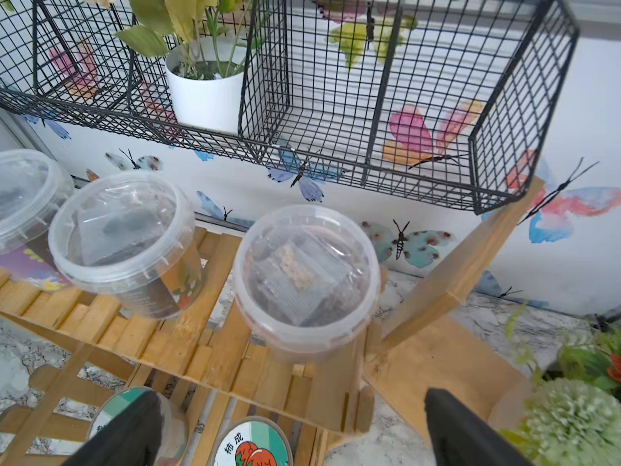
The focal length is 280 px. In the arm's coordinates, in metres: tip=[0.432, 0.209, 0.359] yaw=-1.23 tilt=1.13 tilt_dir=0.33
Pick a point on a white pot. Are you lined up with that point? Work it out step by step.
White pot: at (205, 101)
Spot straight below the gripper: (285, 460)
Error right in the picture ≈ -0.075 m
Error up in the picture ≈ 0.234 m
Picture right, in the arm's axes = (cos(yaw), sin(yaw)) = (cos(-1.23), sin(-1.23)) = (0.334, -0.942)
Picture up, in the arm's axes = (-sin(yaw), cos(yaw)) = (0.942, 0.334)
Move = error right · picture right + error up · picture up = -0.075 · (0.334, -0.942) + 0.234 · (0.942, 0.334) = (0.195, 0.149) m
Goal = tip + move = (0.432, 0.209) + (0.195, 0.149) = (0.627, 0.358) m
Distance to move = √(0.195² + 0.149²) = 0.245 m
Lined up (within 0.02 m)? 0.245 ≥ 0.02, so no
